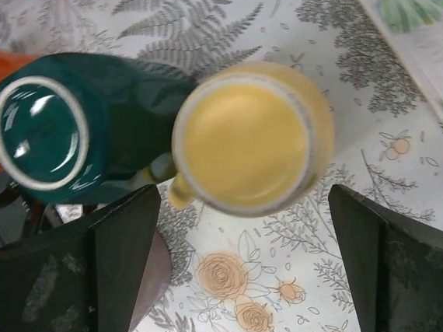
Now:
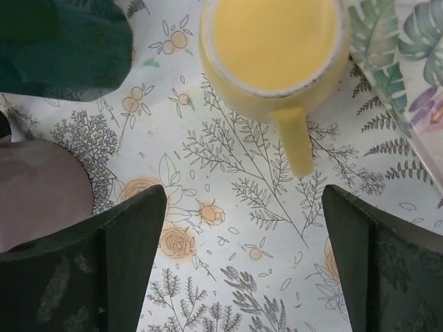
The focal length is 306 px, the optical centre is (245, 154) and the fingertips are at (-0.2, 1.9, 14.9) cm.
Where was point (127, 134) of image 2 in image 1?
[206, 210]
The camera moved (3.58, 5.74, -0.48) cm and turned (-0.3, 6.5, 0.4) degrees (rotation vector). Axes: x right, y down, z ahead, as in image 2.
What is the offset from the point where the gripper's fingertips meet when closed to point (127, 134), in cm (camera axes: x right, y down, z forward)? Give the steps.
Same point in image 1: (206, 210)
Lens distortion: small
Without the rotation = (206, 210) rotated by (0.3, -6.5, -0.4) degrees = (171, 210)
Shift in y = 210 − 134 = 76 px
Pixels from centre = 210 − 154 = 56 px
Depth = (focal length × move down − pixels from centre × move ahead) / shift = (306 × 5.74 − 56 × (-0.48)) / 76 = (1756.44 − (-26.88)) / 76 = 1783.32 / 76 = 23.5 cm
Right of the camera = (x − centre x) × depth / focal length = (127 − 245) × 23.5 / 306 = -9.1 cm
Down from the camera = (y − centre y) × depth / focal length = (134 − 154) × 23.5 / 306 = -1.5 cm
From the fingertips = (right, down, depth) − fingertips = (-9.1, -1.5, 23.5) − (-0.2, 1.9, 14.9) = (-8.9, -3.4, 8.6) cm
Is that point where the fingertips would close? no
